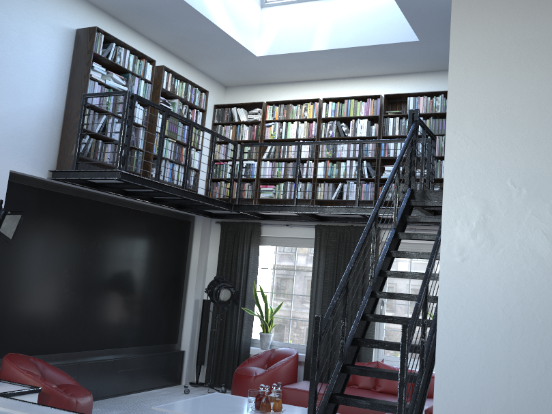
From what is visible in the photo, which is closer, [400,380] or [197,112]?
[400,380]

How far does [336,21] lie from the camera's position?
7641mm

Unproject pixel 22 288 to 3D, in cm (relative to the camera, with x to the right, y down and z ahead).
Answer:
(-262, 84, 642)

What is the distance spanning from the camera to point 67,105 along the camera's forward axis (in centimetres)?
667

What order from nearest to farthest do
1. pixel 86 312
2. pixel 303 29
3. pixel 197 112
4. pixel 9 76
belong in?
1. pixel 9 76
2. pixel 86 312
3. pixel 303 29
4. pixel 197 112

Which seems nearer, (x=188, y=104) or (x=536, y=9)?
(x=536, y=9)

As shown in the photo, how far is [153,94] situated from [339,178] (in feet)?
8.69

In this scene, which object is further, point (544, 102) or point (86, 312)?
point (86, 312)

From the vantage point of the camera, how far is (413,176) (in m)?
5.83

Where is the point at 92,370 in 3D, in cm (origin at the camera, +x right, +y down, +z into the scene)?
(-214, 191, 723)

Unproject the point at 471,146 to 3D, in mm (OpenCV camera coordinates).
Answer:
(1016, -312, 3096)

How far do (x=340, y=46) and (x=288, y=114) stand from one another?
1464 millimetres

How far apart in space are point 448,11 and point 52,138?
14.5 feet

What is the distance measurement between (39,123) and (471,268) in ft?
16.3

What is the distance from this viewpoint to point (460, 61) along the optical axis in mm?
3188

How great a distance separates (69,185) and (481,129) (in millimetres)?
5118

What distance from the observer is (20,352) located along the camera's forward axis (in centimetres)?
642

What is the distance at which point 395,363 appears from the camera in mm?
7823

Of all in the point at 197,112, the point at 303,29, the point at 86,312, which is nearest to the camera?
the point at 86,312

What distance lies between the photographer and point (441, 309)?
9.99 feet

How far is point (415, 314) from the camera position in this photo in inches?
148

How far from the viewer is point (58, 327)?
270 inches

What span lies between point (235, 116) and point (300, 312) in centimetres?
304
